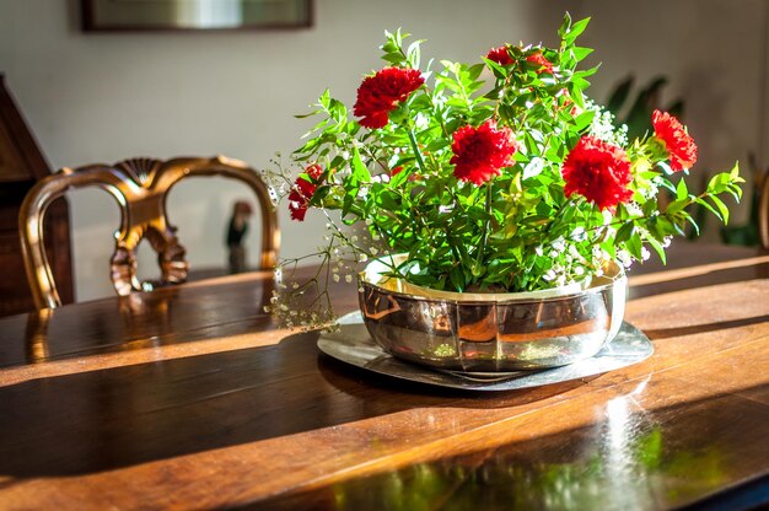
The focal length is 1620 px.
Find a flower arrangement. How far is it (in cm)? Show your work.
Pixel: (489, 173)
Opposite edges: (279, 181), (736, 166)
Size in pixels = √((736 − 279)² + (181 − 166)²) = 457 px
True size ≈ 47.1 cm
Distance = focal length × true size ÷ size in pixels = 1620 × 47.1 ÷ 457 = 167.0 cm
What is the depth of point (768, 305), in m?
1.955
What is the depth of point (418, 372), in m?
1.686
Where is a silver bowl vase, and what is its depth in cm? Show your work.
Pixel: (491, 322)
Opposite edges: (364, 322), (619, 322)
Size in pixels = 619 − 364 = 255 px
True size ≈ 26.2 cm
Distance = focal length × true size ÷ size in pixels = 1620 × 26.2 ÷ 255 = 166.4 cm
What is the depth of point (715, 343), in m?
1.792
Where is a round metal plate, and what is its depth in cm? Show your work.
Pixel: (385, 364)
Opposite edges: (318, 347), (647, 356)
Size in pixels = √((647 − 318)² + (356 − 347)²) = 329 px
True size ≈ 35.3 cm
Distance = focal length × true size ÷ size in pixels = 1620 × 35.3 ÷ 329 = 173.8 cm
